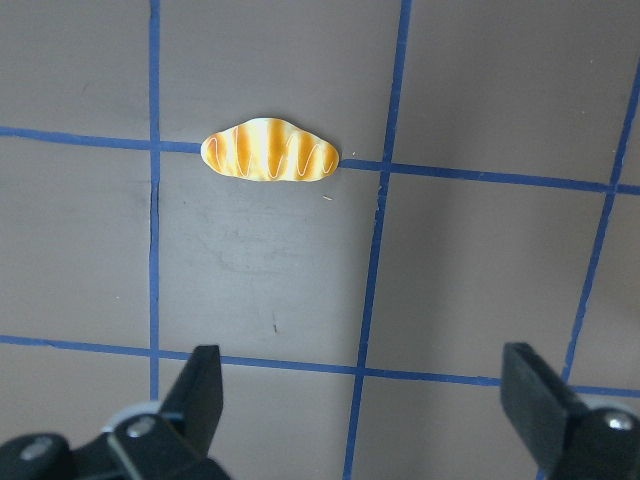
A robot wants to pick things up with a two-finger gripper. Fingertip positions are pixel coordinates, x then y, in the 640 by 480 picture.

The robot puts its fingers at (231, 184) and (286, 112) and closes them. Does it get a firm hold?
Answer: Yes

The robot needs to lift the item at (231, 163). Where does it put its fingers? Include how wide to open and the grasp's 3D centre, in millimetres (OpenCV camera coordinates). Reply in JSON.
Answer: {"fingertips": [[271, 107], [272, 189]], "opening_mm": 80, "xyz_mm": [-50, -92, 461]}

